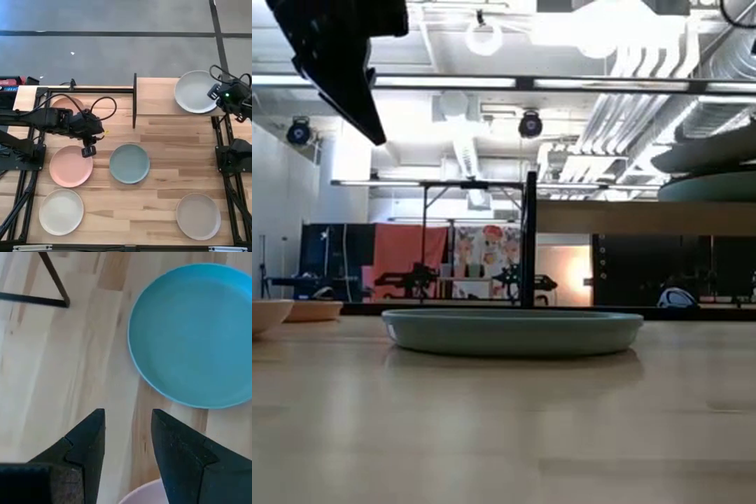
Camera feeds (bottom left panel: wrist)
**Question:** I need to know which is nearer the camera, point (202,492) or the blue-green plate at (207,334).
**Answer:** point (202,492)

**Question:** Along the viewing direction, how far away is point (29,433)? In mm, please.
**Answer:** 283 mm

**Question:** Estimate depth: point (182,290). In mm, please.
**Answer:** 312 mm

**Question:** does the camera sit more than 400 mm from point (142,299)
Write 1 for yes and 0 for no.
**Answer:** 0

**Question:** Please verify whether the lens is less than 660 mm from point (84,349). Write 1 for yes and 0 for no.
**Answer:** 1

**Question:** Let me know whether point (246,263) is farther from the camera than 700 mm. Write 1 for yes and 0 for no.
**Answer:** 0

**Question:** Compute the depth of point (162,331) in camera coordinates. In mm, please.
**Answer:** 302 mm

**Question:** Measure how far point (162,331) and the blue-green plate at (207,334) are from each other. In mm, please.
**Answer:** 58 mm

